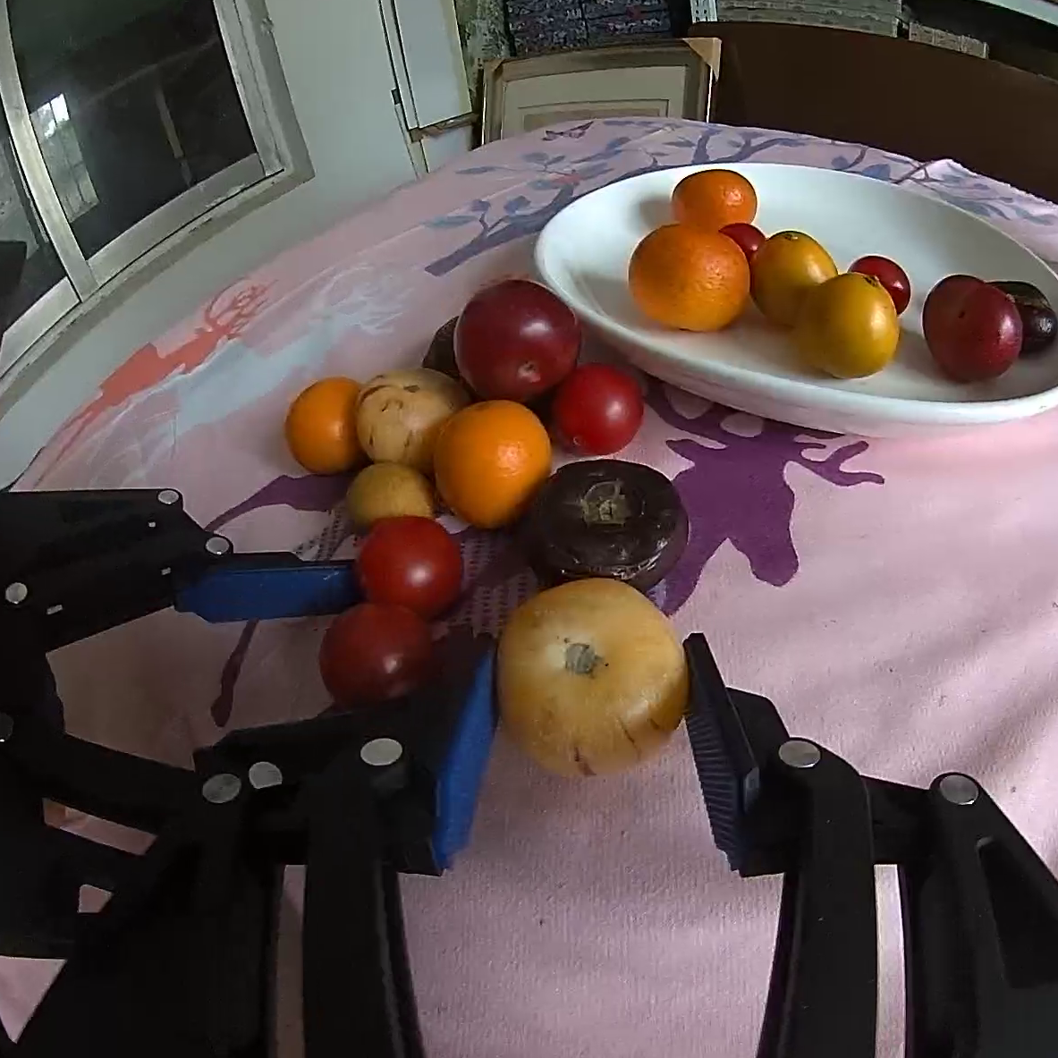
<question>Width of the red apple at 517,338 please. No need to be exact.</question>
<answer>The red apple at 517,338: about 38 millimetres.</answer>
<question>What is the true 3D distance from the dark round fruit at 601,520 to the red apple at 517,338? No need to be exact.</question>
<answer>~58 millimetres</answer>
